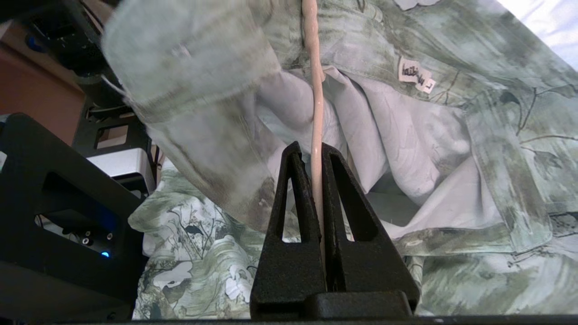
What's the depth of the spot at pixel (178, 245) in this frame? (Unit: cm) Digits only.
39.3

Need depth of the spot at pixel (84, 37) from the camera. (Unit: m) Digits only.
0.460

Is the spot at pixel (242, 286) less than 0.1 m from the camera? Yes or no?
no

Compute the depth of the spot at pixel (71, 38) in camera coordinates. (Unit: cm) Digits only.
45.3

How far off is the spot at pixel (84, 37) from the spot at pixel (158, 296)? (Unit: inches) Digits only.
16.5

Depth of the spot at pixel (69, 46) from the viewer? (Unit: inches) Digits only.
18.2

